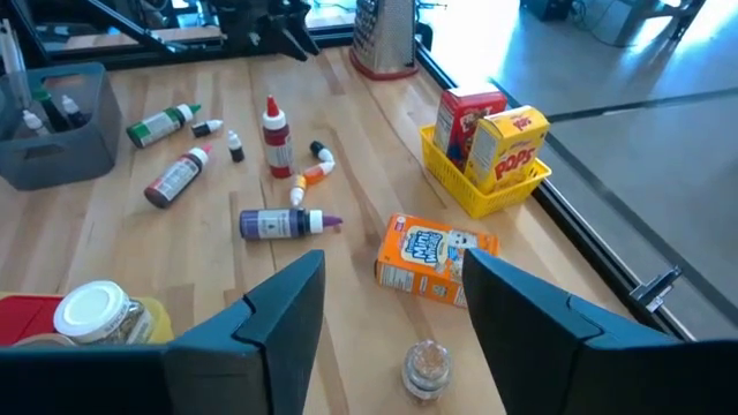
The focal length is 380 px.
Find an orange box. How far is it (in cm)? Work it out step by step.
Position in the image: (423, 246)
Opposite edges: (427, 296), (446, 225)
Size in pixels = sqrt((446 - 427)^2 + (296 - 225)^2) = 73 px
Actual size: about 8.1 cm
Depth = focal length * actual size / size in pixels = 380 * 8.1 / 73 = 42.2 cm
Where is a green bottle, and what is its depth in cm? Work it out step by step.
Position in the image: (147, 131)
Opposite edges: (132, 139), (200, 105)
Size in pixels = sqrt((200 - 132)^2 + (139 - 105)^2) = 76 px
Actual size: about 12.1 cm
Depth = focal length * actual size / size in pixels = 380 * 12.1 / 76 = 60.5 cm
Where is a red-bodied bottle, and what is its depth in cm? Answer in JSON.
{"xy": [275, 127], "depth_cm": 47.3}
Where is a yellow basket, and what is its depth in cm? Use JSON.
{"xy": [480, 203], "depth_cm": 45.9}
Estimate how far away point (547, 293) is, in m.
0.08
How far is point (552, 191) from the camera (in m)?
0.50
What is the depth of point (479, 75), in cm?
252.2
